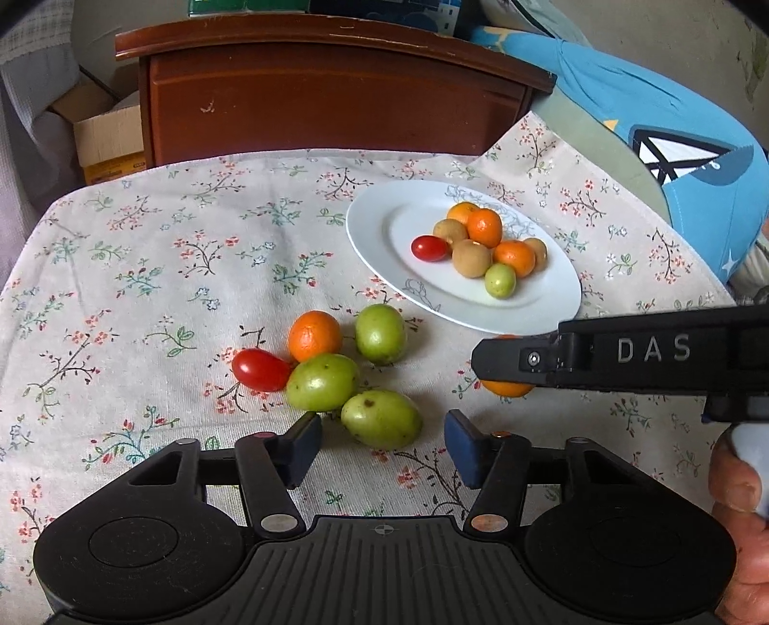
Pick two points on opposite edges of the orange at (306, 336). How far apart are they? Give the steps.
Physical span ≈ 2.8 cm
Edge pixels: (288, 341), (340, 327)
Span in pixels = sqrt((340 - 288)^2 + (341 - 327)^2) = 54 px
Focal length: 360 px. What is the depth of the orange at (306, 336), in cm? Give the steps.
Distance from the camera = focal length * physical span / span in pixels = 360 * 2.8 / 54 = 18.7 cm
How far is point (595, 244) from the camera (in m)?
0.336
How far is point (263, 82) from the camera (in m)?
0.275
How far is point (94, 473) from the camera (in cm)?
12.1
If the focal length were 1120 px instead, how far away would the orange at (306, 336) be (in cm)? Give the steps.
Distance from the camera = focal length * physical span / span in pixels = 1120 * 2.8 / 54 = 58.1 cm
